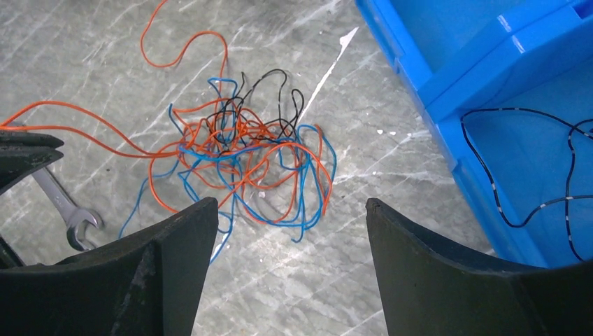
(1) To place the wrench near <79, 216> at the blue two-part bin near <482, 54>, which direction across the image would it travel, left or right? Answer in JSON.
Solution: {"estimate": "right"}
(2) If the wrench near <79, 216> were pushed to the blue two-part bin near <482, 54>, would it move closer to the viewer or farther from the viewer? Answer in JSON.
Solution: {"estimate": "closer"}
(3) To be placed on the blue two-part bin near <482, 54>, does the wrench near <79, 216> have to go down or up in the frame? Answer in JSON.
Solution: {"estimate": "up"}
